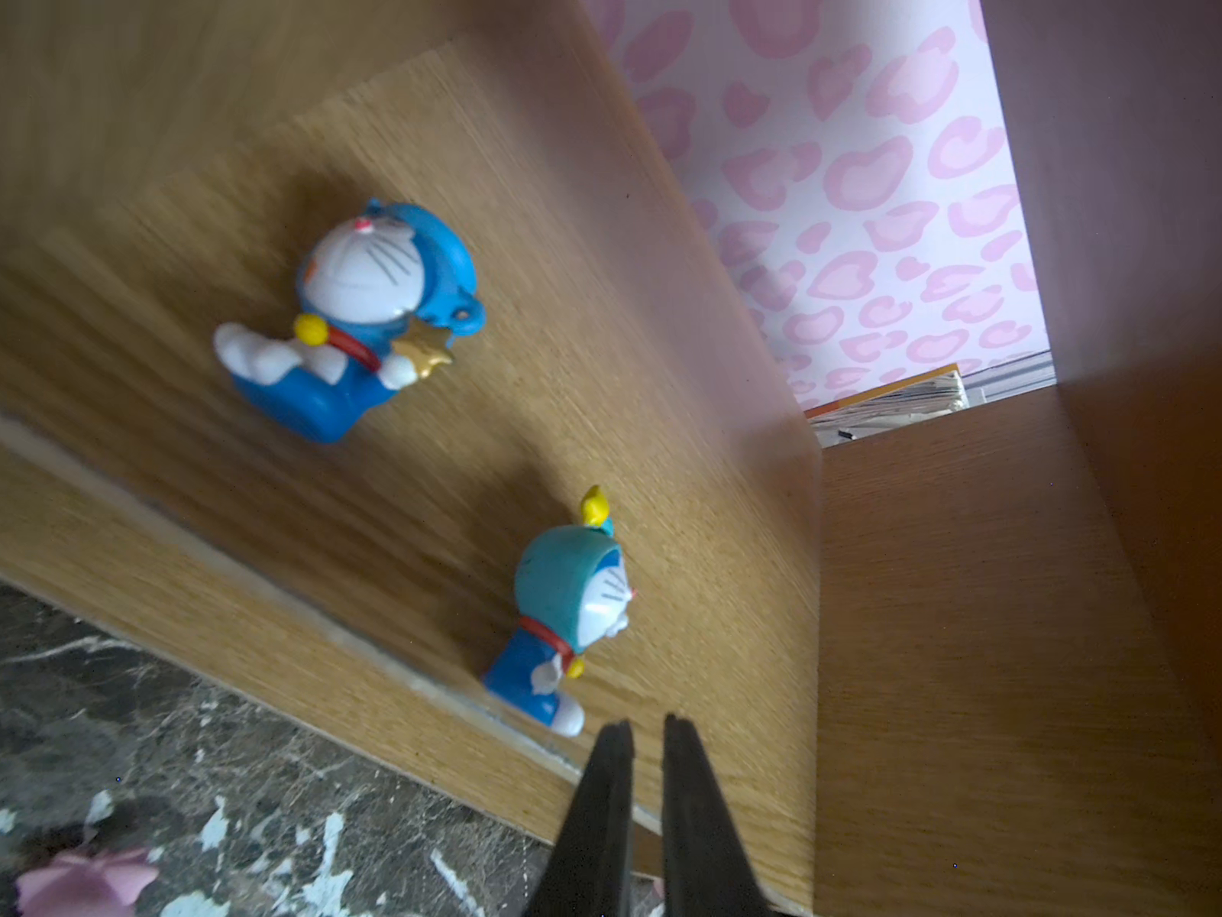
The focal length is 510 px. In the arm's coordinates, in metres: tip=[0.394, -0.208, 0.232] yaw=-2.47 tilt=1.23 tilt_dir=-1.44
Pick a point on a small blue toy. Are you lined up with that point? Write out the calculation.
Small blue toy: at (573, 611)
Spot straight below the gripper: (204, 745)
Offset right in the image ≈ -0.002 m
Offset up in the image ≈ 0.025 m
Image right, in the arm's axes = (cos(yaw), sin(yaw)) = (cos(-2.47), sin(-2.47)) = (-0.783, -0.622)
Image up, in the arm's axes = (-sin(yaw), cos(yaw)) = (0.622, -0.783)
Move = offset right · image right + offset up · image up = -0.002 · (-0.783, -0.622) + 0.025 · (0.622, -0.783) = (0.017, -0.018) m
New position = tip + move = (0.394, -0.208) + (0.017, -0.018) = (0.411, -0.226) m
Length of the move = √(0.017² + (-0.018)²) = 0.025 m
Lined up (within 0.02 m)? 0.025 ≥ 0.02, so no
